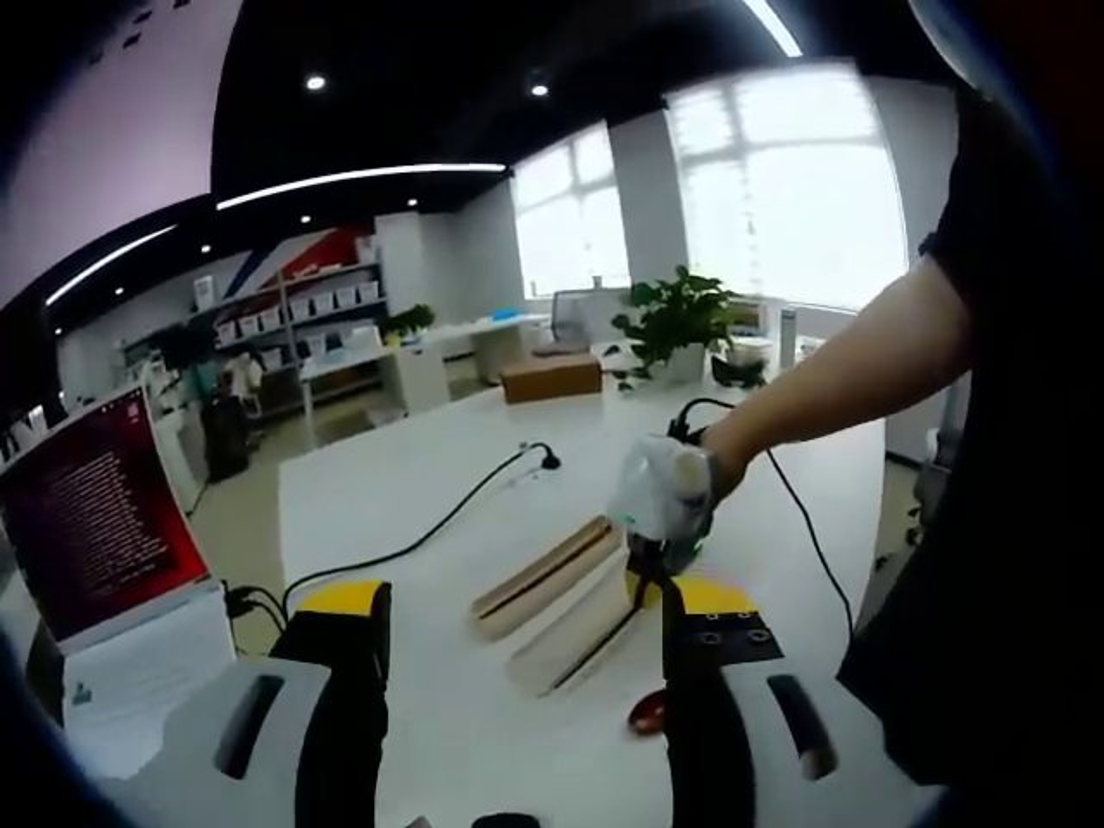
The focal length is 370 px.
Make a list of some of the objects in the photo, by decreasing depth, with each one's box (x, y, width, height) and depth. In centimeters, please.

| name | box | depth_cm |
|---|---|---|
| white storage bin | [336, 286, 23, 23] | 453.5 |
| white storage bin | [312, 292, 23, 24] | 437.4 |
| white storage bin | [290, 297, 22, 24] | 422.6 |
| white storage bin | [260, 348, 23, 23] | 417.6 |
| white storage bin | [238, 314, 22, 24] | 391.8 |
| green potted plant | [381, 304, 55, 36] | 325.9 |
| office chair | [533, 288, 95, 69] | 310.5 |
| brown cardboard box | [500, 355, 102, 49] | 108.7 |
| green potted plant | [611, 266, 146, 117] | 104.3 |
| red oval object | [628, 690, 38, 47] | 22.5 |

